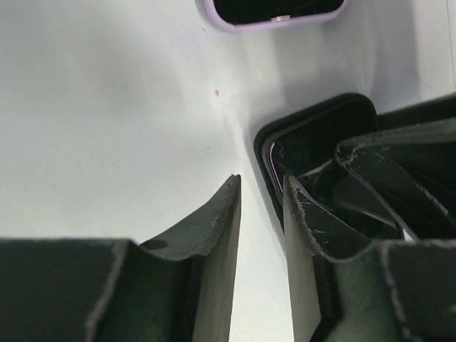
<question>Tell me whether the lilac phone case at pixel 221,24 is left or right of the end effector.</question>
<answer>Left.</answer>
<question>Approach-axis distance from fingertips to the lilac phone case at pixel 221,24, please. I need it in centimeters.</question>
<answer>6.2 centimeters.</answer>
